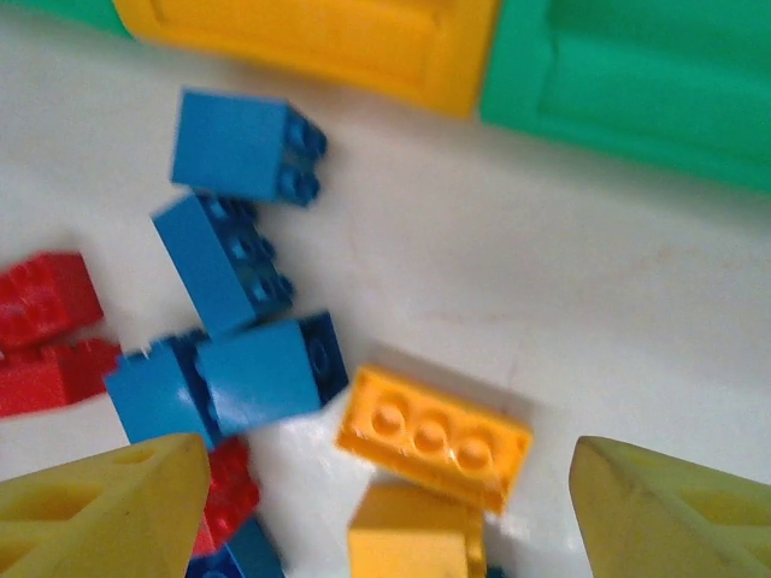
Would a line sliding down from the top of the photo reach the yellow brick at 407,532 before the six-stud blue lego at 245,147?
no
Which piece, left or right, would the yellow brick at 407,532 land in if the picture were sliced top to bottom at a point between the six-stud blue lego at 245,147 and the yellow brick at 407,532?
right
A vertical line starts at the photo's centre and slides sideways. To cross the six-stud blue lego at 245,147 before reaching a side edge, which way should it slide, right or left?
left
